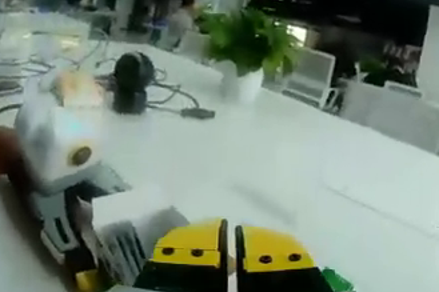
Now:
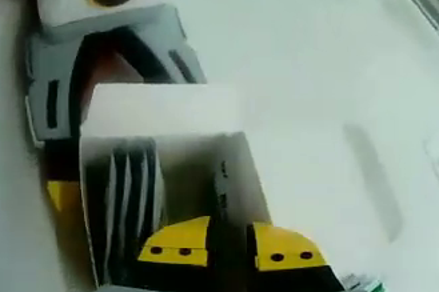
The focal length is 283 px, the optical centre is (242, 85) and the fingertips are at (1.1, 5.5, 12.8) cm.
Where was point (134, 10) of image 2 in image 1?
[89, 167]
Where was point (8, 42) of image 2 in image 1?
out of view
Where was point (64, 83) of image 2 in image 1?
[63, 218]
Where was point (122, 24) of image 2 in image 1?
[83, 178]
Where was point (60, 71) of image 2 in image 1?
[58, 211]
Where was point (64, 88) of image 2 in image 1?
[65, 221]
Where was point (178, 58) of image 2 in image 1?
[122, 189]
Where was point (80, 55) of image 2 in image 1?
[66, 201]
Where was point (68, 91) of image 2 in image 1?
[68, 222]
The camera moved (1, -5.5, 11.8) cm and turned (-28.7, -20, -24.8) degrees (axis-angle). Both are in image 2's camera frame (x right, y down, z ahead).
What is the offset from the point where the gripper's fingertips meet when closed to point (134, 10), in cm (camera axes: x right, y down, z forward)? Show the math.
Match in image 1: (89, 167)
Lens distortion: too large to triangulate
Estimated depth ≈ 14.5 cm
Right of the camera ≈ -6.0 cm
Down from the camera ≈ -4.2 cm
From the fingertips = (right, down, depth) - fingertips = (-6.0, -4.2, 14.5) - (1.1, 5.5, 12.8) = (-7.1, -9.7, 1.7) cm
Is that point where the fingertips would close? no
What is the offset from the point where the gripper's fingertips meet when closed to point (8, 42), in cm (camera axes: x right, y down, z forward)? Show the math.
Match in image 1: out of view, so can't triangulate
Estimated depth ≈ 17.5 cm
Right of the camera ≈ -19.6 cm
Down from the camera ≈ -3.7 cm
From the fingertips = (right, down, depth) - fingertips = (-19.6, -3.7, 17.5) - (1.1, 5.5, 12.8) = (-20.7, -9.2, 4.7) cm
Is that point where the fingertips would close? no
